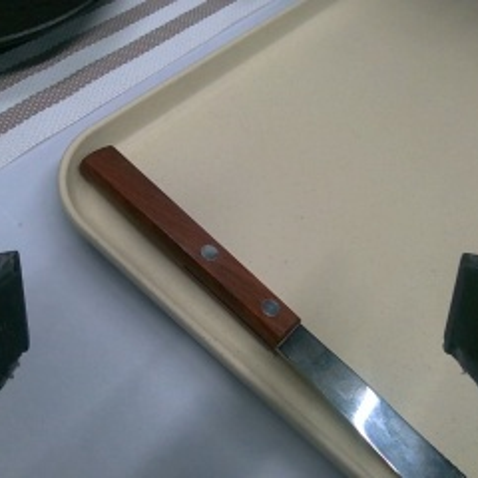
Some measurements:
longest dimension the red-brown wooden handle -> 98 mm
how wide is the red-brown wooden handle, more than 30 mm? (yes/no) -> No
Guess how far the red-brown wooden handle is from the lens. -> 154 mm
